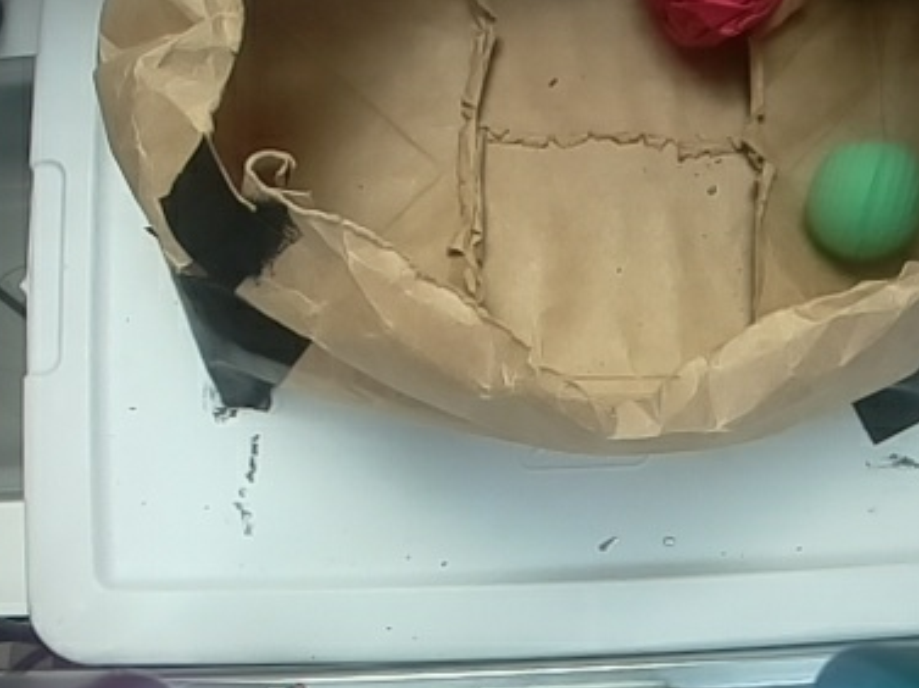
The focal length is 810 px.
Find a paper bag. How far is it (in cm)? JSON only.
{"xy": [461, 342], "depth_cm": 18.5}
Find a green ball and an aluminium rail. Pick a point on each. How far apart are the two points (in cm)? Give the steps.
Green ball: pixel (869, 201), depth ≈ 28.4 cm
Aluminium rail: pixel (535, 677), depth ≈ 29.7 cm
Offset in the image plane ≈ 21.1 cm
Depth offset = 29.7 - 28.4 = 1.3 cm
Total distance = √(offset in the image plane² + depth offset²) = √(21.1² + 1.3²) = 21.1 cm
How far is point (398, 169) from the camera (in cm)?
30.4
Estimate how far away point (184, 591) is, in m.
0.301
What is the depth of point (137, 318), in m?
0.310
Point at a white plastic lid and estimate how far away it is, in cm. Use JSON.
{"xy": [583, 537], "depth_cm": 29.8}
